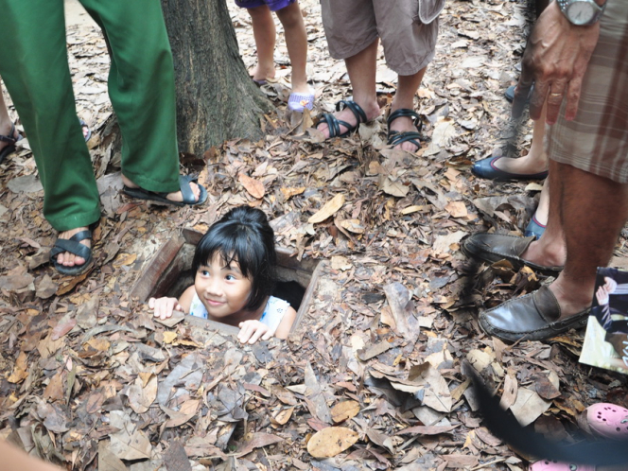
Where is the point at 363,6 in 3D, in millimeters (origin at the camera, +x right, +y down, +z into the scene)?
(315, -1460, 3303)

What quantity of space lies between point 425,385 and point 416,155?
171 centimetres

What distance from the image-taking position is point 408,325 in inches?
100

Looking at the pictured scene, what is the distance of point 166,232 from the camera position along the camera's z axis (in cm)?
312

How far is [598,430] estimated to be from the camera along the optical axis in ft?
6.79

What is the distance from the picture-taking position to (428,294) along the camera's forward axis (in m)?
2.67

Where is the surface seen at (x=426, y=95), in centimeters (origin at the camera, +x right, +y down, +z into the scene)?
(89, -111, 412)

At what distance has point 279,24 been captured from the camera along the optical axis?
5.64 metres

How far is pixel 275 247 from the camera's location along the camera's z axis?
10.1 feet

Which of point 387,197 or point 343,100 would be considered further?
point 343,100

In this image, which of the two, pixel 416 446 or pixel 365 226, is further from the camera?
pixel 365 226

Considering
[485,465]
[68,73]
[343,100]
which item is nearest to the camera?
[485,465]

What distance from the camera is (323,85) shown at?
435 cm

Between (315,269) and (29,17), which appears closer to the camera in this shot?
(29,17)

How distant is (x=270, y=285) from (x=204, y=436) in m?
1.18

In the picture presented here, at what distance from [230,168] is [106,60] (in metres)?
2.55

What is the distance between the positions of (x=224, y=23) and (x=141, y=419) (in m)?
2.53

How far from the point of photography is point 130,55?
2.57m

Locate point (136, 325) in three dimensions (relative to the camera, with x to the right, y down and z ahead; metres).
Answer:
(-0.90, 0.46, 2.60)

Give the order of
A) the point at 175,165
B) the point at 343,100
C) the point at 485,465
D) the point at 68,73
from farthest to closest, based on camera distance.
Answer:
the point at 343,100 > the point at 175,165 > the point at 68,73 > the point at 485,465

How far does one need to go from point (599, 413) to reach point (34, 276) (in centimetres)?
283

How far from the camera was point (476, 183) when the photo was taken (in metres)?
3.30

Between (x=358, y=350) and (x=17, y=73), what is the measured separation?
205 centimetres
